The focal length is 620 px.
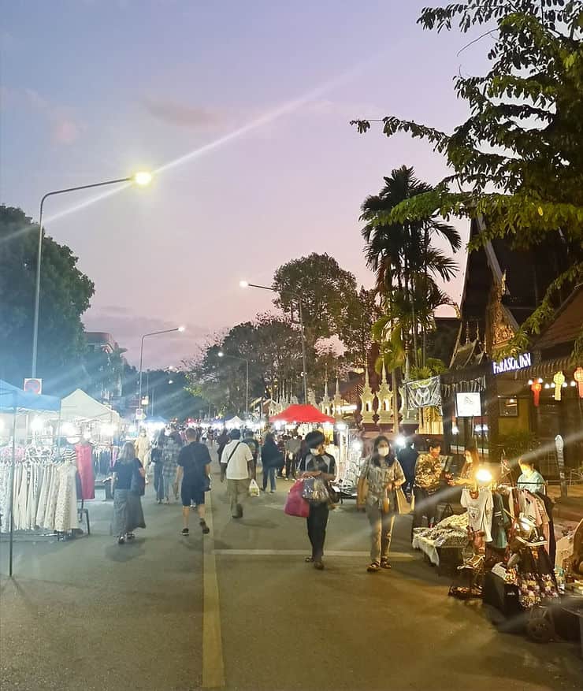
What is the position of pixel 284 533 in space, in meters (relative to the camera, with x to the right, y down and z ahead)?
(-0.14, 3.50, 11.57)

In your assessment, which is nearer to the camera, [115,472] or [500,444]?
[115,472]

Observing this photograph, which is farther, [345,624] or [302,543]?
[302,543]

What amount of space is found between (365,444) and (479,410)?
309cm

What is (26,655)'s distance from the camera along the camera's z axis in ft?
16.8

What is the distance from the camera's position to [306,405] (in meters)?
22.5

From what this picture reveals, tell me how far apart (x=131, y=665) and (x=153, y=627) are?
37.3 inches

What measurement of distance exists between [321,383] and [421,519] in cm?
3493

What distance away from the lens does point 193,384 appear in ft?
228

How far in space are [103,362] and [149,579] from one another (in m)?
64.8

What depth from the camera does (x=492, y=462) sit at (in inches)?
655

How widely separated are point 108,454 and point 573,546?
18.1 meters

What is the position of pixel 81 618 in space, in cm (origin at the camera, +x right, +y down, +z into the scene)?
(-206, 268, 612)

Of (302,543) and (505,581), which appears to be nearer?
(505,581)

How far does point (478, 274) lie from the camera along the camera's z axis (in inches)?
879

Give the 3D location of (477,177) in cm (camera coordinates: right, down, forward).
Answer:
(231, -209, 774)

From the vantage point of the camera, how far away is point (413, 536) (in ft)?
33.6

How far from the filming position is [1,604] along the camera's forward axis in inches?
260

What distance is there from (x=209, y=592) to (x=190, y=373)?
62.8m

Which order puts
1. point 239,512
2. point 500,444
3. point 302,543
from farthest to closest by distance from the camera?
point 500,444 > point 239,512 > point 302,543

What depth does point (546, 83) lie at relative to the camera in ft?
24.0

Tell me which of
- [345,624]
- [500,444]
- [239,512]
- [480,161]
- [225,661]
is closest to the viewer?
[225,661]

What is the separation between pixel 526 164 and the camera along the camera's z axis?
295 inches
